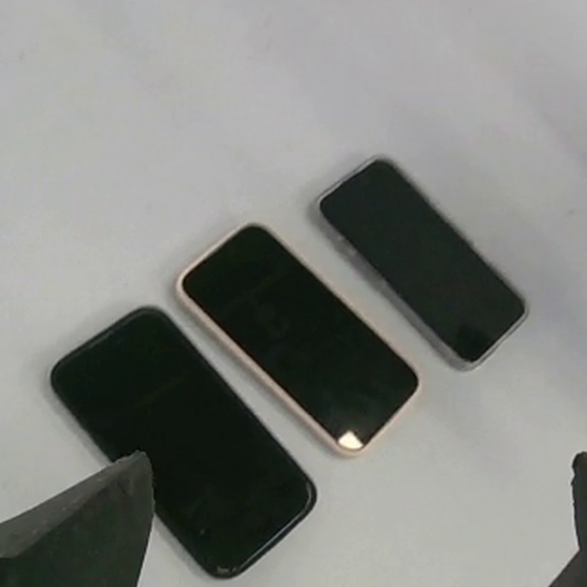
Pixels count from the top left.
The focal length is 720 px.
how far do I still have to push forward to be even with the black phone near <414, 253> around 29.1 centimeters
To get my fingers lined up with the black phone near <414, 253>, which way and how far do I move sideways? right 3.2 centimeters
